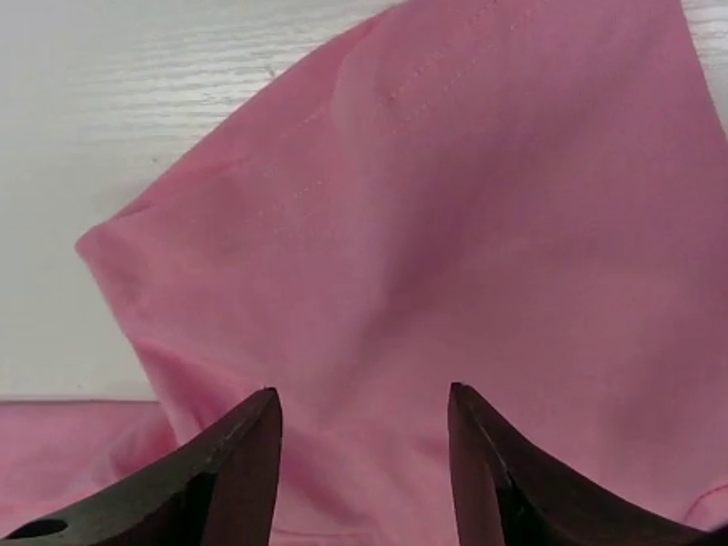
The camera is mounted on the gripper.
### Tell me which of the point at [446, 510] and the point at [581, 189] is more distant from the lens. Answer in a sentence.
Checking the point at [446, 510] against the point at [581, 189], the farther from the camera turns out to be the point at [446, 510].

### Tell me which of the point at [12, 296] and the point at [69, 112] is more distant from the lens. Answer in a sentence.
Checking the point at [12, 296] against the point at [69, 112], the farther from the camera turns out to be the point at [12, 296].

### Tell me which of the point at [388, 286] and the point at [326, 543] is more distant from the lens. Answer in a sentence.
Checking the point at [388, 286] against the point at [326, 543], the farther from the camera turns out to be the point at [326, 543].

### distance camera the point at [241, 212]
Answer in a sentence.
The point at [241, 212] sits 20.3 centimetres from the camera.

